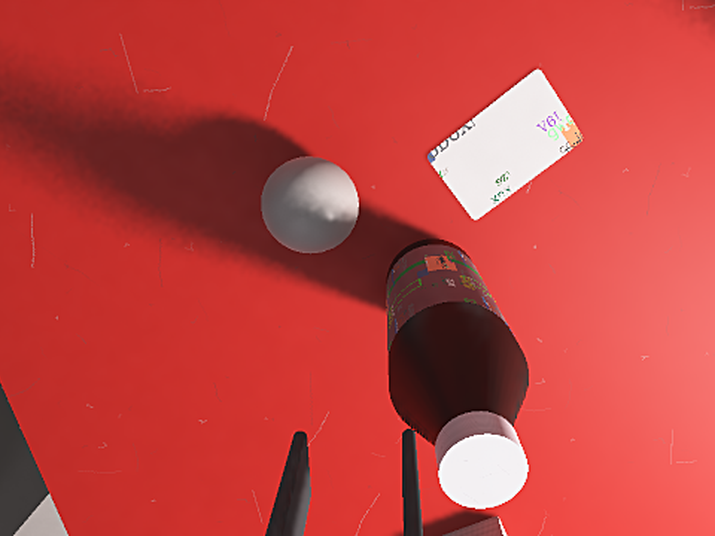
camera to the card near (505, 145) distance pls
Roughly is fine. Spell it out. Answer: thirty-two centimetres
Compute the depth of the bottle near (456, 371) in camera coordinates. Roughly is fine. Spell it out. Answer: nineteen centimetres
How far back from the lens is the spot at (462, 106)? Roughly is fine. Spell it out. Answer: thirty-one centimetres
Given the ball near (310, 204) and the spot at (249, 387), return the one closer to the camera. Answer: the ball near (310, 204)
Which has the larger distance to the camera, the spot at (161, 186) or the spot at (9, 480)? Answer: the spot at (9, 480)
